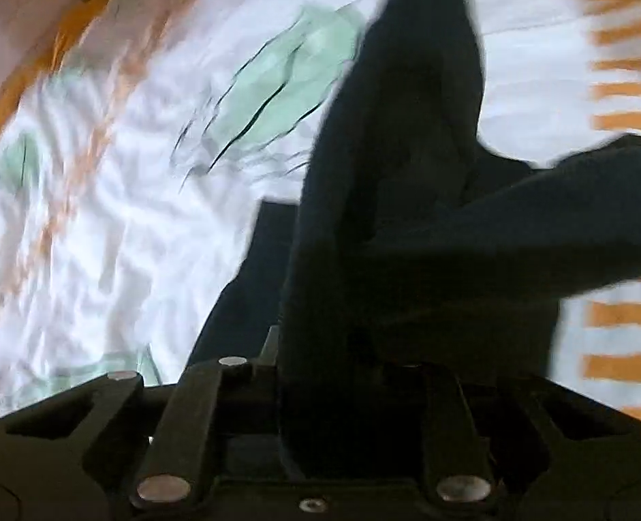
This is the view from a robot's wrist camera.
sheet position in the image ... (105, 219)
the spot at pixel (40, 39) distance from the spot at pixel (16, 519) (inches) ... 54
